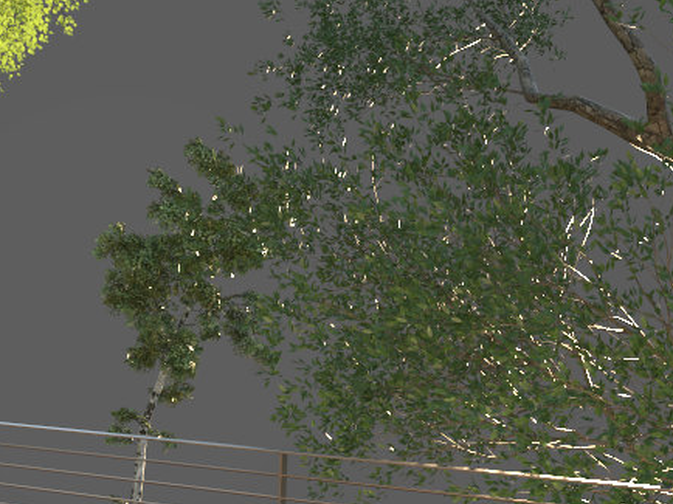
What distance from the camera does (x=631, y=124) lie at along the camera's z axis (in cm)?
815

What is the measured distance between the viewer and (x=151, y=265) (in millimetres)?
23206

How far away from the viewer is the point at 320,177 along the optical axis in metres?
11.3

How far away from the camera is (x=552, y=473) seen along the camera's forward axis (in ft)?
23.8

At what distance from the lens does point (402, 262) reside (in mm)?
8849

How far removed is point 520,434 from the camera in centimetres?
907

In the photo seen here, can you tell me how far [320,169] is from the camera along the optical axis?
10949 mm

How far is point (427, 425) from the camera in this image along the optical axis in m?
11.0
